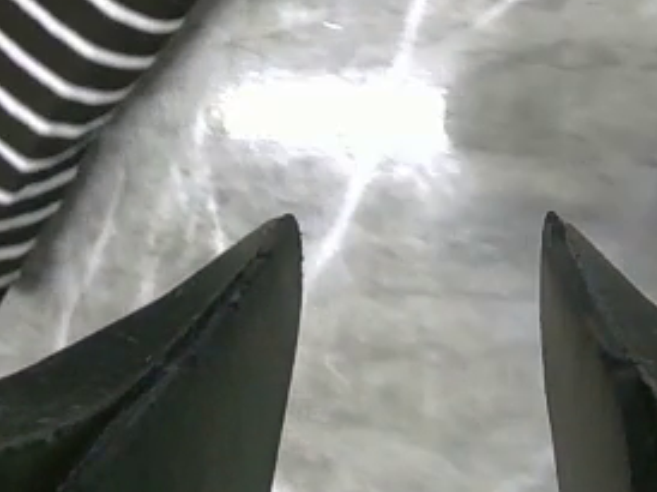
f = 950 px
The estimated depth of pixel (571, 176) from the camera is 0.178m.
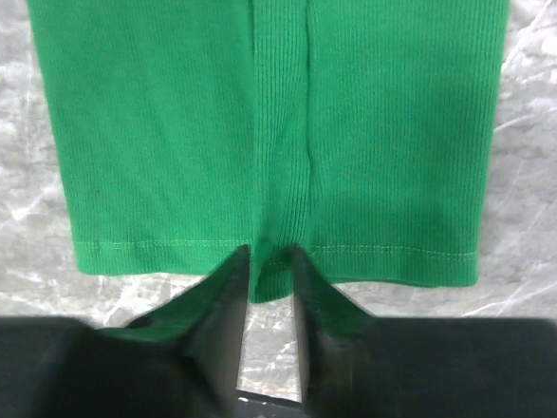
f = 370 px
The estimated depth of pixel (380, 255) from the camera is 0.167m.
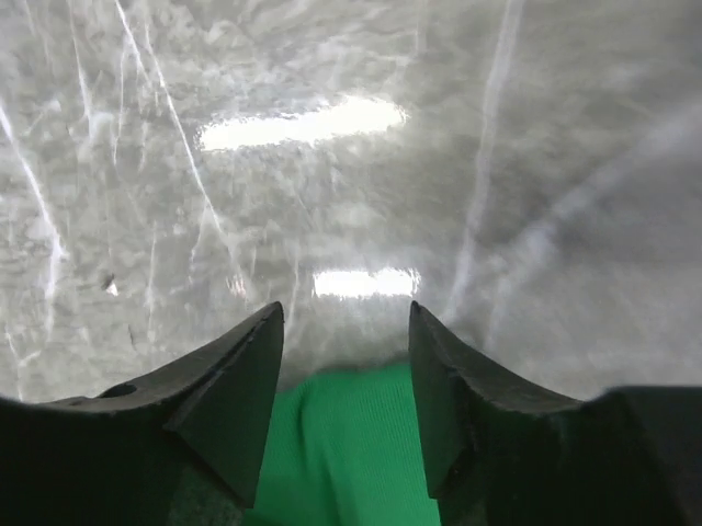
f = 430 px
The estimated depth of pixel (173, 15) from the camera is 0.189m.
